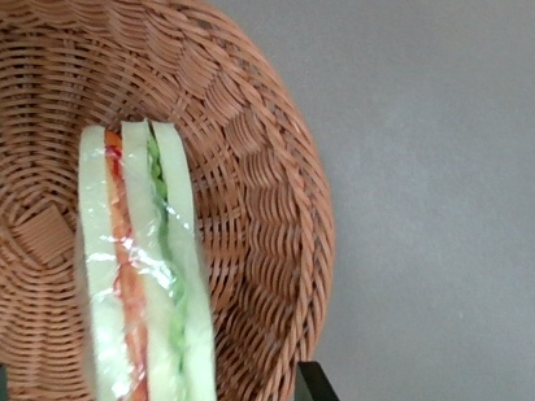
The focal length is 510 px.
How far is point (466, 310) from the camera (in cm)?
30.0
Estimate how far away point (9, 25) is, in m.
0.248
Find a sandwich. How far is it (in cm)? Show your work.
Pixel: (138, 260)
Endpoints: (88, 306), (207, 290)
Size in the image = √((207 - 88)² + (306 - 290)²) = 120 px
Actual size ≈ 4.7 cm
Depth = focal length · actual size / size in the image = 510 · 4.7 / 120 = 20.0 cm
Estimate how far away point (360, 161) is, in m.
0.281
